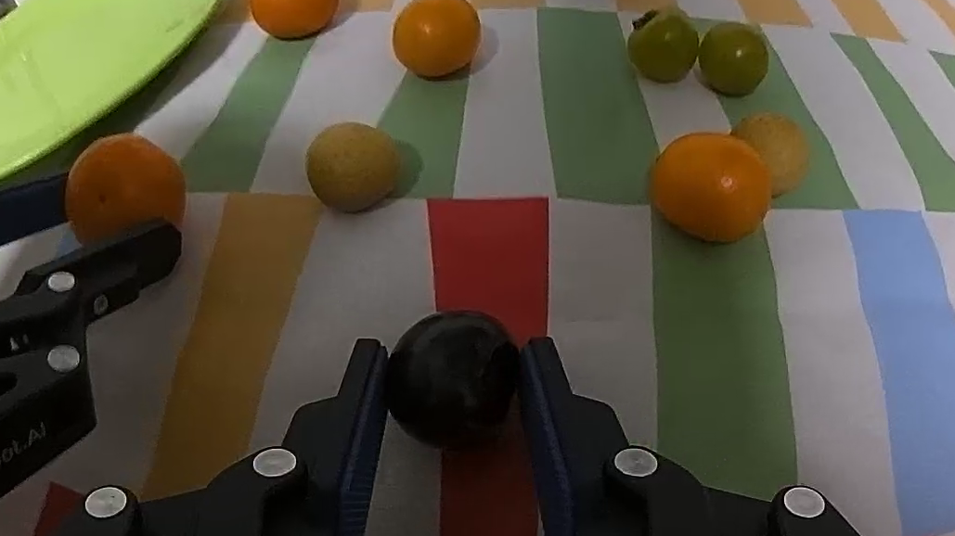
- Taking min over x of the image's centre point and the green plate near <91, 38>, which would be picked, the object or the centre?
- the object
- Suppose another picture is butted against this photo's left edge. Is the green plate near <91, 38> nearer that shared border than the opposite edge?
- yes
